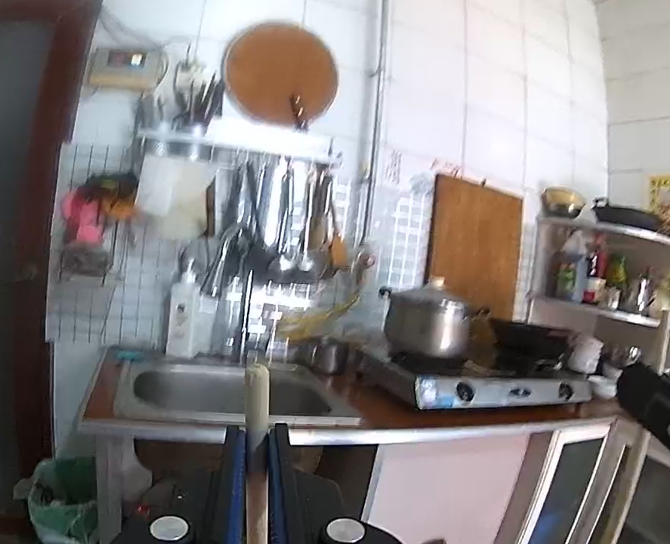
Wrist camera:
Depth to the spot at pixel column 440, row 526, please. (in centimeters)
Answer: about 109.4 centimeters
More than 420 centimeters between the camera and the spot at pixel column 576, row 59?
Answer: no
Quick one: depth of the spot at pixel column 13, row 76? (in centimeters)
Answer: about 109.3 centimeters
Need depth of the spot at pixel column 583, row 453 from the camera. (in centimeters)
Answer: about 122.8 centimeters
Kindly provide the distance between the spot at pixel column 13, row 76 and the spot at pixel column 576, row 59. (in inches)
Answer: about 92.9 inches
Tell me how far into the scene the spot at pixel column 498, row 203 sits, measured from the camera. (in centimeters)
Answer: about 170.7 centimeters
